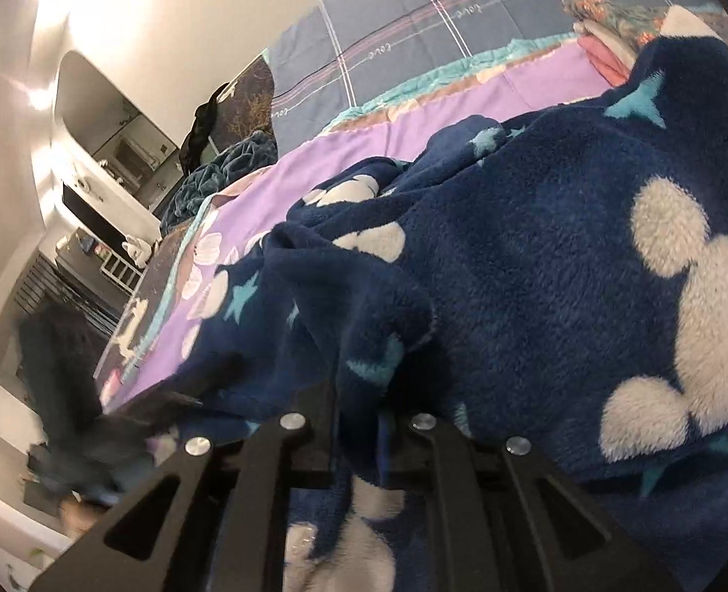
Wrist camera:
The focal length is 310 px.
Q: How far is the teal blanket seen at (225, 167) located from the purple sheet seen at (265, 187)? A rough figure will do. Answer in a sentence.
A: The direct distance between the teal blanket seen at (225, 167) and the purple sheet seen at (265, 187) works out to 0.5 metres.
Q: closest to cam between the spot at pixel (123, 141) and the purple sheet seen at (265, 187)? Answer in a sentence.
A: Of the purple sheet seen at (265, 187) and the spot at pixel (123, 141), the one nearer the lens is the purple sheet seen at (265, 187).
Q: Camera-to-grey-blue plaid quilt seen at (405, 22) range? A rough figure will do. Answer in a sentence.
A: The camera sees the grey-blue plaid quilt seen at (405, 22) at a depth of 0.5 metres.
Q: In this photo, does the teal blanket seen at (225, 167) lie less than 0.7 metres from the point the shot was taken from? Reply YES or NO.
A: NO
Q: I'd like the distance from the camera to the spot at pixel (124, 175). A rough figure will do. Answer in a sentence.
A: Along the camera's viewing axis, the spot at pixel (124, 175) is 2.5 metres out.
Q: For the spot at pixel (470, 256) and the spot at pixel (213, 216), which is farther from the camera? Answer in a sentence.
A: In terms of distance to the camera, between the spot at pixel (470, 256) and the spot at pixel (213, 216) the larger belongs to the spot at pixel (213, 216).
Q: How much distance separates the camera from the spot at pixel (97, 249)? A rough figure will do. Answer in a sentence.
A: The camera is separated from the spot at pixel (97, 249) by 2.9 metres.
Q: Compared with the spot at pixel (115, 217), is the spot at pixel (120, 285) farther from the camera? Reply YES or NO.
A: YES
